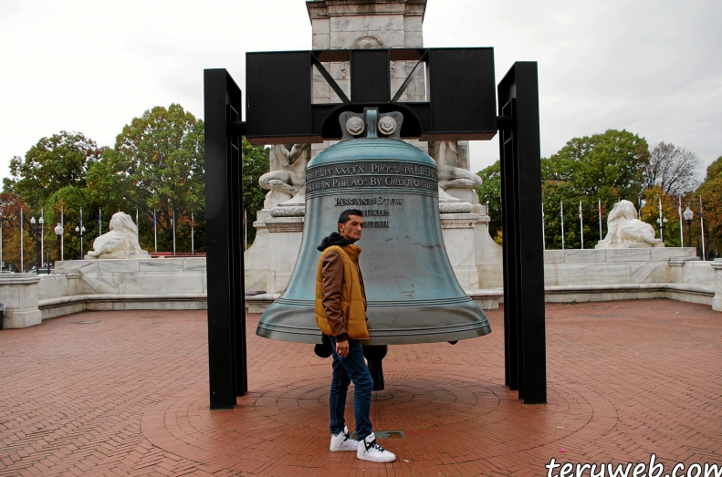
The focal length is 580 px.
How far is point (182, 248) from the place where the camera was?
50.1 meters

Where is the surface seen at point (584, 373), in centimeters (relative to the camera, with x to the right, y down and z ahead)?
(281, 170, 732)

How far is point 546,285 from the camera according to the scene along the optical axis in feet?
53.7

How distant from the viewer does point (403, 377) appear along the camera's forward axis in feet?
24.0

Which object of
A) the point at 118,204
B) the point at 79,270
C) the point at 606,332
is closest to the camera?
the point at 606,332

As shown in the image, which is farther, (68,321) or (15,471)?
(68,321)

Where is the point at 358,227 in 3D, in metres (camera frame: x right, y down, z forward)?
(-0.02, -0.08, 4.22)

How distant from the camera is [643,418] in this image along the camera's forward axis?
17.2 feet

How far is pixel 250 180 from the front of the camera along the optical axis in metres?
46.6

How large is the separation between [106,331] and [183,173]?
35.8 meters

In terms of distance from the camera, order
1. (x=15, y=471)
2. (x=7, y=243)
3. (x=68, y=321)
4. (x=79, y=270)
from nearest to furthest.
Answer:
(x=15, y=471) < (x=68, y=321) < (x=79, y=270) < (x=7, y=243)

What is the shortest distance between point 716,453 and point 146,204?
4790cm

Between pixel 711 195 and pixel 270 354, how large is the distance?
167 feet

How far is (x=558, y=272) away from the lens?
54.2 ft

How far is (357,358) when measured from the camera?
13.5ft

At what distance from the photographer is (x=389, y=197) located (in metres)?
4.91

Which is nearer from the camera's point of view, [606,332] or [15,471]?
[15,471]

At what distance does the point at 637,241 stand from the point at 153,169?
3818 centimetres

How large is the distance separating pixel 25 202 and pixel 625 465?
63648 mm

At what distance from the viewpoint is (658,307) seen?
1492 cm

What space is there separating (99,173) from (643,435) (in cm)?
5272

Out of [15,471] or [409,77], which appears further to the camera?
[409,77]

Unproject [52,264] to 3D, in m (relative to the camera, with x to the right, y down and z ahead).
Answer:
(-31.61, 2.62, 59.19)
